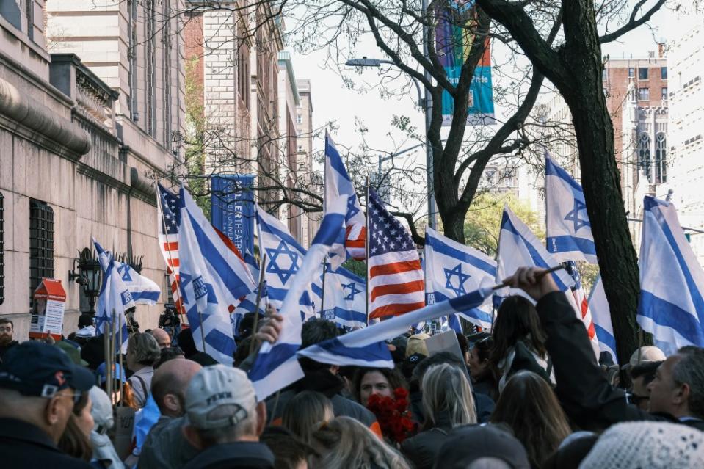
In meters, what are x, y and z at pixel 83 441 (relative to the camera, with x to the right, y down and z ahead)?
(-0.96, 0.74, 4.01)

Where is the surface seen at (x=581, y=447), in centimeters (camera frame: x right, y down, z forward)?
(68, 63, 335)

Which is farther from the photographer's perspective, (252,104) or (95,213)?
(252,104)

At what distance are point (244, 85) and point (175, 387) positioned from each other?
5661cm

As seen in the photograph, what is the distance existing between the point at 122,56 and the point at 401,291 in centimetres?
1666

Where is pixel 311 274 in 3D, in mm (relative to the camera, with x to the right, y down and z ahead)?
(-180, 177, 5027)

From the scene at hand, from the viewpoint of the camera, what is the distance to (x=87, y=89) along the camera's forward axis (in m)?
23.0

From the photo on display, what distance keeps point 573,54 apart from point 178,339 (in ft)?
15.6

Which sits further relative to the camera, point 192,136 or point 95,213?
point 192,136

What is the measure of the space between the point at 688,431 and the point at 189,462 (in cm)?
167

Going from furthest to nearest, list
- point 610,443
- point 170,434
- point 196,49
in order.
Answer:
point 196,49 > point 170,434 > point 610,443

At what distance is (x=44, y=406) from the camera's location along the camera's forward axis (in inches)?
138

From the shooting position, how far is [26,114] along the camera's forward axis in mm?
17109

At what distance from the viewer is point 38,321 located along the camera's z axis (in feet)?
40.5

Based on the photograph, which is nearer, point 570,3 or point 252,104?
point 570,3

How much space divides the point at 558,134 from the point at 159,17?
17615 millimetres

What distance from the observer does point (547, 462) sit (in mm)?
3439

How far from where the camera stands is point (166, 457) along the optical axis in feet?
16.0

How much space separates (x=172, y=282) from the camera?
627 inches

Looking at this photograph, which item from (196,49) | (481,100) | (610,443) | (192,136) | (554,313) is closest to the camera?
(610,443)

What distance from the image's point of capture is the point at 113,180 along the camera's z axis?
24.6 meters

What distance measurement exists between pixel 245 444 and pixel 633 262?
23.5ft

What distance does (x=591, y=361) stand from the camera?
408 cm
